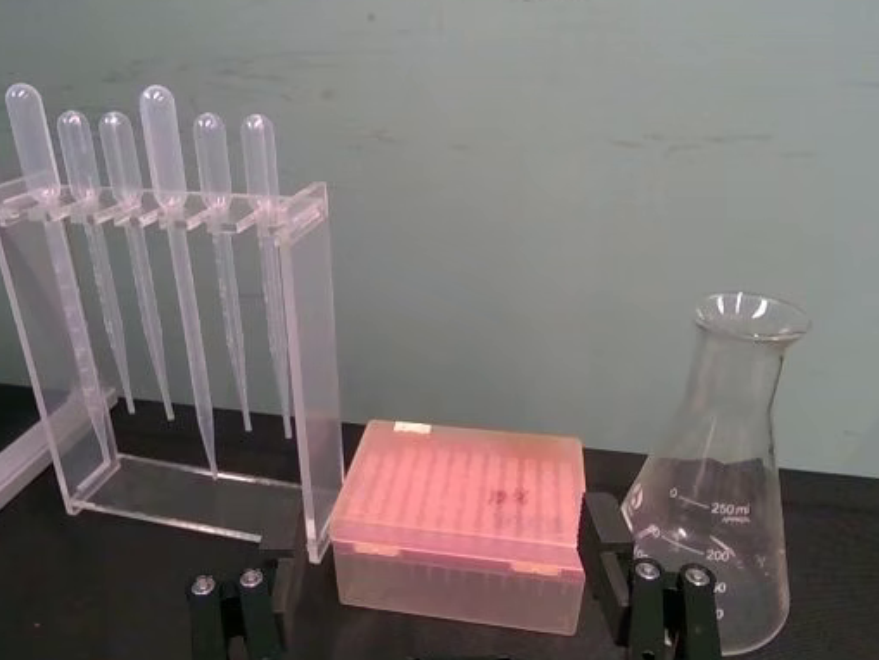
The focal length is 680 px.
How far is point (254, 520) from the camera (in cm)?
37.6
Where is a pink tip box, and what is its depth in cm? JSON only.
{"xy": [455, 522], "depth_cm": 30.5}
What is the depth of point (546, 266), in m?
0.698
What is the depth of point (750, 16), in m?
0.568
